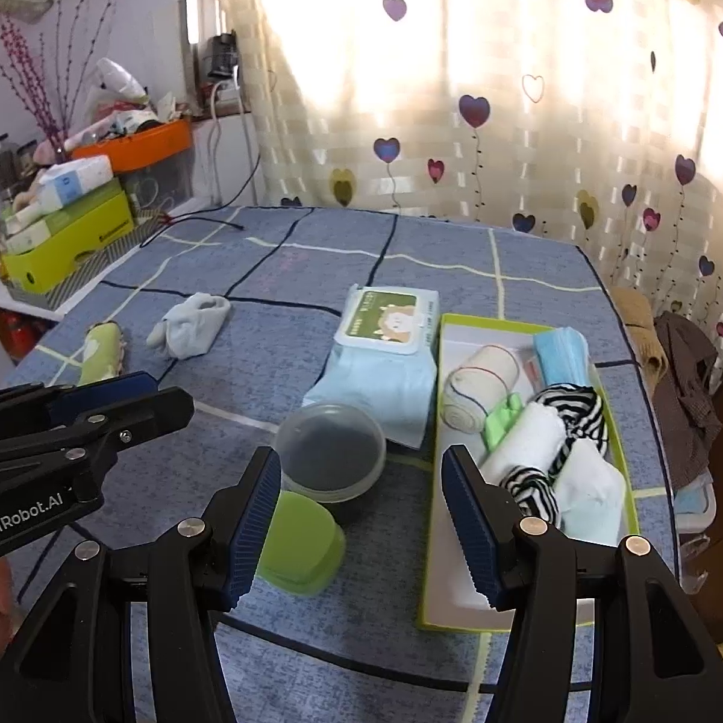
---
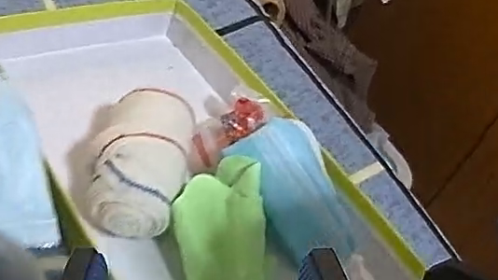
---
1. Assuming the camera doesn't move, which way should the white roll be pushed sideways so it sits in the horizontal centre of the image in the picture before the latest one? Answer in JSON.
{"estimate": "left"}
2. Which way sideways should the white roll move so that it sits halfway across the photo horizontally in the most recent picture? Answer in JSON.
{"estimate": "right"}
